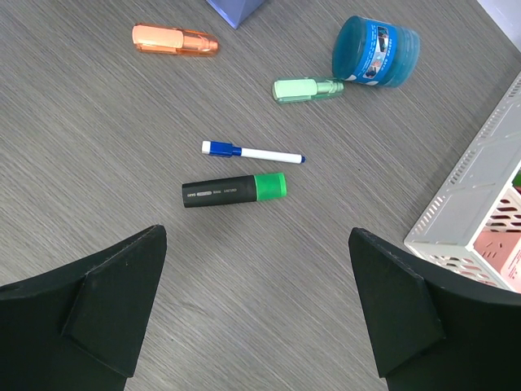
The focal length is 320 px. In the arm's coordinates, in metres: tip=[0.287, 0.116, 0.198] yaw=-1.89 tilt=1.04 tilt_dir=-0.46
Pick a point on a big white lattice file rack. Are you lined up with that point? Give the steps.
Big white lattice file rack: pixel (476, 204)
Spot straight below the gripper: (215, 237)
Error right in the image ≈ 0.255 m
Error up in the image ≈ 0.036 m
Image right, in the arm's axes = (cos(yaw), sin(yaw)) = (cos(-1.89), sin(-1.89)) = (-0.314, -0.949)
Image up, in the arm's axes = (-sin(yaw), cos(yaw)) = (0.949, -0.314)
Move = error right × image right + error up × image up = 0.255 × (-0.314, -0.949) + 0.036 × (0.949, -0.314) = (-0.046, -0.253) m
New position = tip + move = (0.287, 0.116) + (-0.046, -0.253) = (0.241, -0.137) m
Length of the move = √((-0.046)² + (-0.253)²) = 0.257 m
Lined up (within 0.02 m)? 0.257 ≥ 0.02, so no
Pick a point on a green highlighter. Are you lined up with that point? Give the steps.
Green highlighter: pixel (234, 191)
Spot straight below the gripper: (215, 237)
Error right in the image ≈ 0.016 m
Error up in the image ≈ 0.045 m
Image right, in the arm's axes = (cos(yaw), sin(yaw)) = (cos(-1.89), sin(-1.89)) = (-0.314, -0.949)
Image up, in the arm's axes = (-sin(yaw), cos(yaw)) = (0.949, -0.314)
Move = error right × image right + error up × image up = 0.016 × (-0.314, -0.949) + 0.045 × (0.949, -0.314) = (0.038, -0.029) m
New position = tip + move = (0.287, 0.116) + (0.038, -0.029) = (0.325, 0.087) m
Length of the move = √(0.038² + (-0.029)²) = 0.048 m
Lined up (within 0.02 m)? 0.048 ≥ 0.02, so no
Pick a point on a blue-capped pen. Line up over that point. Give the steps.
Blue-capped pen: pixel (253, 151)
Spot straight below the gripper: (215, 237)
Error right in the image ≈ 0.036 m
Error up in the image ≈ 0.090 m
Image right, in the arm's axes = (cos(yaw), sin(yaw)) = (cos(-1.89), sin(-1.89)) = (-0.314, -0.949)
Image up, in the arm's axes = (-sin(yaw), cos(yaw)) = (0.949, -0.314)
Move = error right × image right + error up × image up = 0.036 × (-0.314, -0.949) + 0.090 × (0.949, -0.314) = (0.074, -0.062) m
New position = tip + move = (0.287, 0.116) + (0.074, -0.062) = (0.361, 0.054) m
Length of the move = √(0.074² + (-0.062)²) = 0.097 m
Lined up before the move (within 0.02 m)? 0.097 ≥ 0.02, so no
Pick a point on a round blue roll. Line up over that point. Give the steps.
Round blue roll: pixel (376, 53)
Spot straight below the gripper: (215, 237)
Error right in the image ≈ 0.150 m
Error up in the image ≈ 0.189 m
Image right, in the arm's axes = (cos(yaw), sin(yaw)) = (cos(-1.89), sin(-1.89)) = (-0.314, -0.949)
Image up, in the arm's axes = (-sin(yaw), cos(yaw)) = (0.949, -0.314)
Move = error right × image right + error up × image up = 0.150 × (-0.314, -0.949) + 0.189 × (0.949, -0.314) = (0.132, -0.202) m
New position = tip + move = (0.287, 0.116) + (0.132, -0.202) = (0.419, -0.086) m
Length of the move = √(0.132² + (-0.202)²) = 0.241 m
Lined up before the move (within 0.02 m)? 0.241 ≥ 0.02, so no
